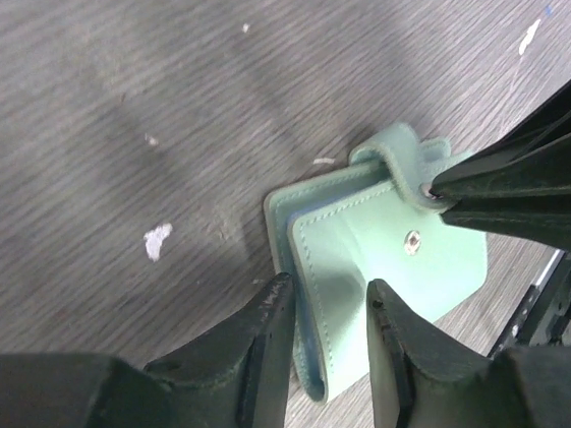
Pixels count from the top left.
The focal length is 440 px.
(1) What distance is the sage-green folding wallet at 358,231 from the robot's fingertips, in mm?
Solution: 21 millimeters
